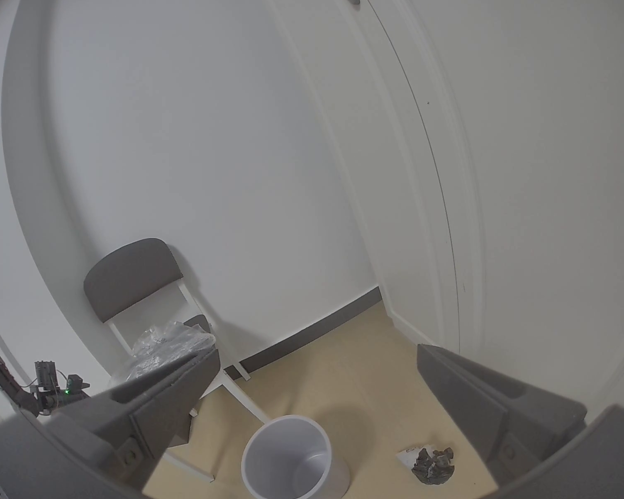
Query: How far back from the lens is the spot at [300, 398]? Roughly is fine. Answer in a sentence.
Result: Seen from the camera, the spot at [300, 398] lies at a depth of 76 cm.
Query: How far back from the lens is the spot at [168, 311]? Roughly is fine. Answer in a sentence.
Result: Seen from the camera, the spot at [168, 311] lies at a depth of 80 cm.
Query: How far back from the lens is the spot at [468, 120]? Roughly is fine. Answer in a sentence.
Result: Seen from the camera, the spot at [468, 120] lies at a depth of 22 cm.
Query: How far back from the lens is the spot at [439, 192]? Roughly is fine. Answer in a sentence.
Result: Seen from the camera, the spot at [439, 192] lies at a depth of 34 cm.
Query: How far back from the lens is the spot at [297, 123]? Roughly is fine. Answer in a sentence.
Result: Seen from the camera, the spot at [297, 123] lies at a depth of 79 cm.
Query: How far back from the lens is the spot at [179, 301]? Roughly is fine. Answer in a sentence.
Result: Seen from the camera, the spot at [179, 301] lies at a depth of 81 cm.
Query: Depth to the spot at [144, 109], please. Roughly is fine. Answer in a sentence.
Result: The camera is separated from the spot at [144, 109] by 60 cm.
